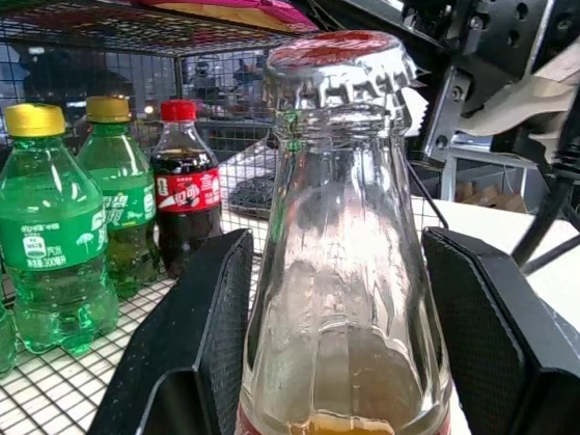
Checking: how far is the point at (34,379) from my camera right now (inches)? It's roughly 10.7 in from the lens.
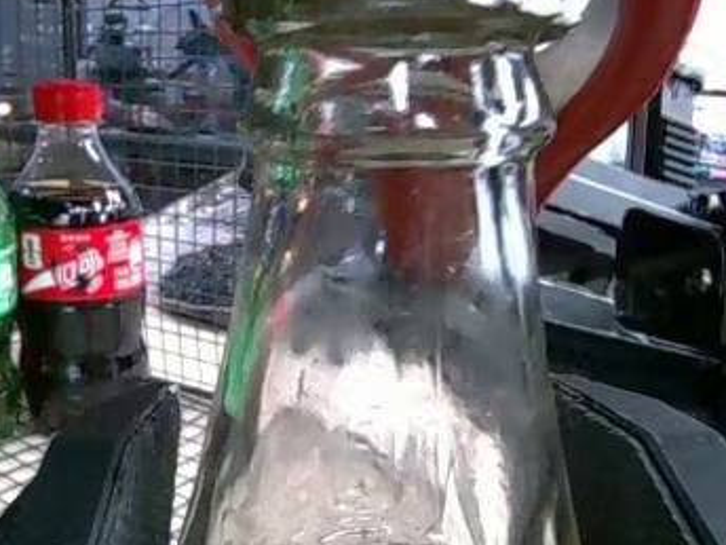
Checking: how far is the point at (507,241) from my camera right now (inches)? It's roughly 3.3 in from the lens.
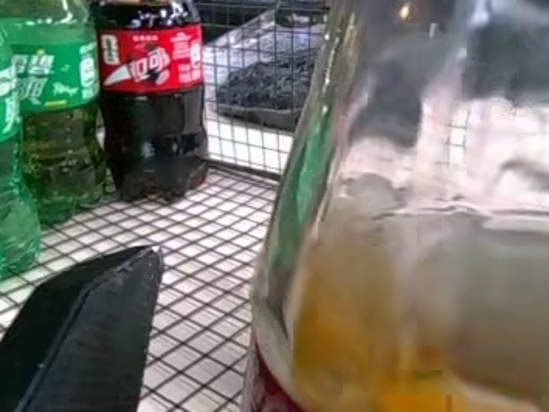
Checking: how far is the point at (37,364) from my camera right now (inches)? It's roughly 2.5 in from the lens.
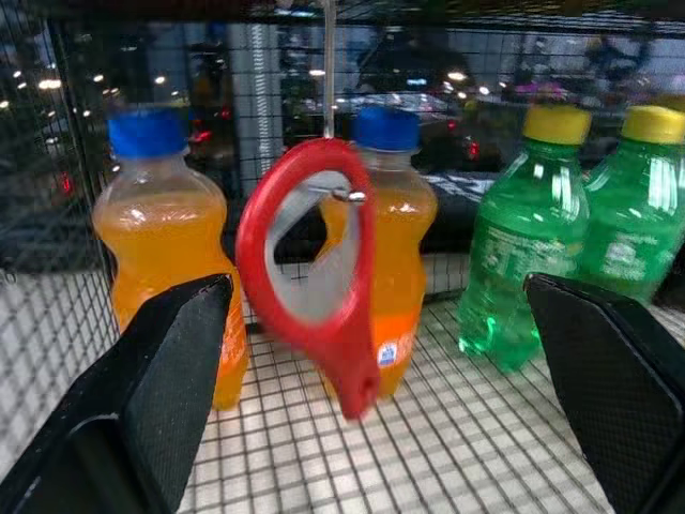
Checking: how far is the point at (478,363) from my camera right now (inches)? It's roughly 11.5 in from the lens.
